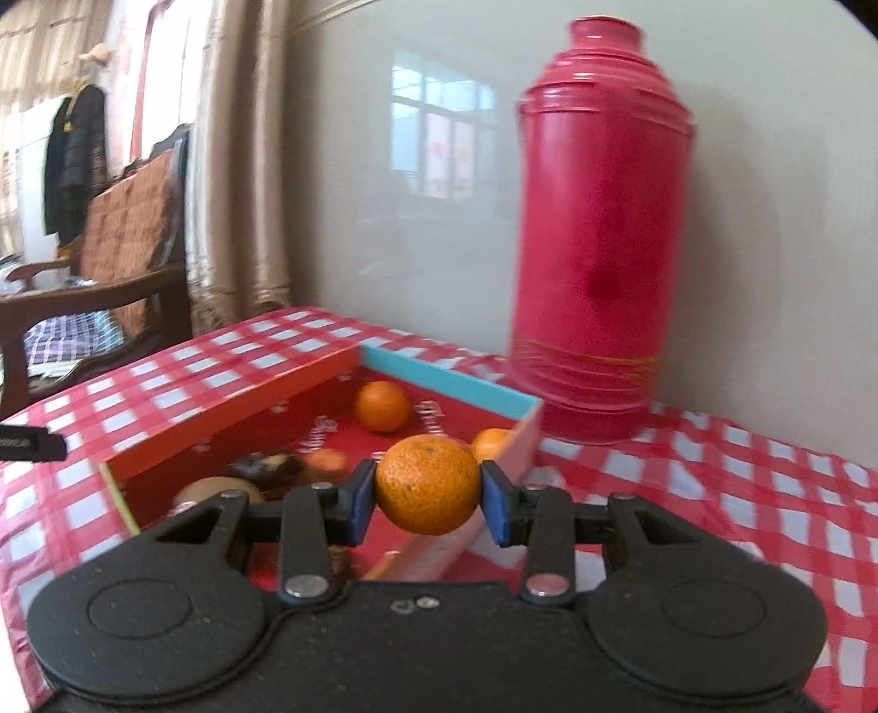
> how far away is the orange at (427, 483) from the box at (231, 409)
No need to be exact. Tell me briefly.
The distance is about 20 cm.
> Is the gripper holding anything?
Yes, the gripper is holding an orange between its fingertips.
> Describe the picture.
A black gripper holds an orange in front of an open box with more fruit in it, on a red and white checkered tablecloth beside a tall pinkish-red flask, with a wooden chair and curtains in the background.
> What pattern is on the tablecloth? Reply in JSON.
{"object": "tablecloth", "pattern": "checkered", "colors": ["red", "white"]}
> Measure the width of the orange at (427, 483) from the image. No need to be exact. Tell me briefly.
That'd be about 3 cm.
